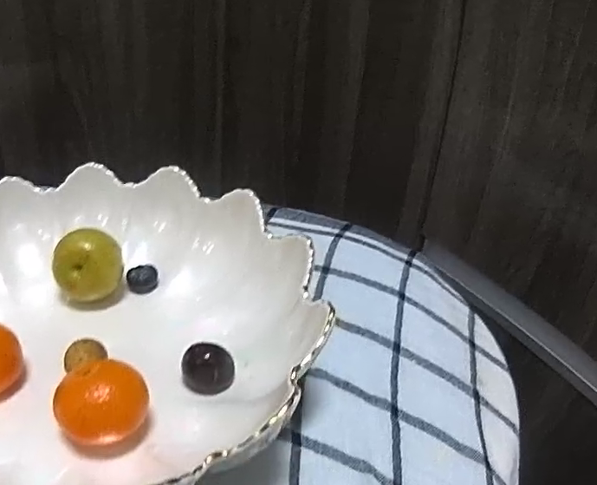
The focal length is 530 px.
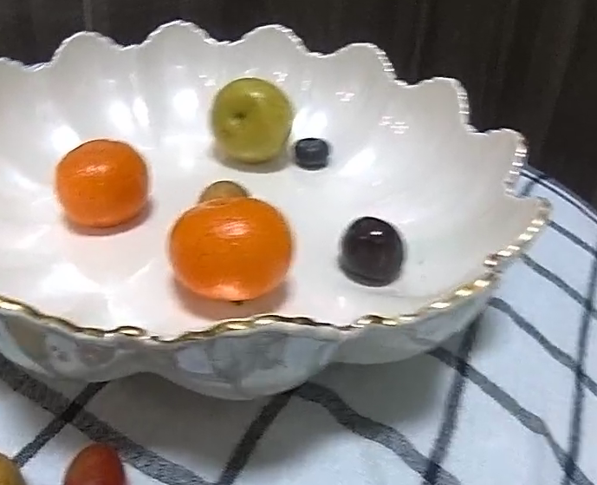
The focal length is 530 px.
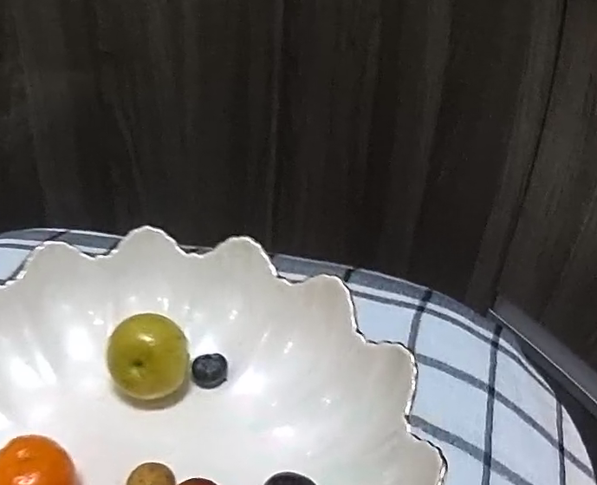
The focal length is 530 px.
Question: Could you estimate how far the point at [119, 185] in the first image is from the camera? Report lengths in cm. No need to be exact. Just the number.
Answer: 37

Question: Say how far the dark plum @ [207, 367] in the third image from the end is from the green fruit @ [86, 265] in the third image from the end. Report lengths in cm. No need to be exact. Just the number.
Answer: 11

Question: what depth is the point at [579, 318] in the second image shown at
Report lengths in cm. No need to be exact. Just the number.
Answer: 24

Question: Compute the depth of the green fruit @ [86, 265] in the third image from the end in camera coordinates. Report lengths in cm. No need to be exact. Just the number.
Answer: 31

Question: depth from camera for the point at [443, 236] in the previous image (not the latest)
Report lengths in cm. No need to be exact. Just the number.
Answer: 23

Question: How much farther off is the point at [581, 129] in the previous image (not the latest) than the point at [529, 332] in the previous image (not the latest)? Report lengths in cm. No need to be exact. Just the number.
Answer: 26

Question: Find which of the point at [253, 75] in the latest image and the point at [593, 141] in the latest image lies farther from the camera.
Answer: point at [253, 75] in the latest image

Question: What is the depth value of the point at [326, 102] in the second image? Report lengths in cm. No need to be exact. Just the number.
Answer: 32

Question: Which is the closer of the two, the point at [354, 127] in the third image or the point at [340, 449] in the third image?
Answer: point at [340, 449] in the third image

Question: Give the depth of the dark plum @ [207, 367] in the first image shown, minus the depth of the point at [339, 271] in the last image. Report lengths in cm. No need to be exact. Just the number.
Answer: -15

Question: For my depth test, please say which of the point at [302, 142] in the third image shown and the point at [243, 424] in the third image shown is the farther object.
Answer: point at [302, 142] in the third image shown

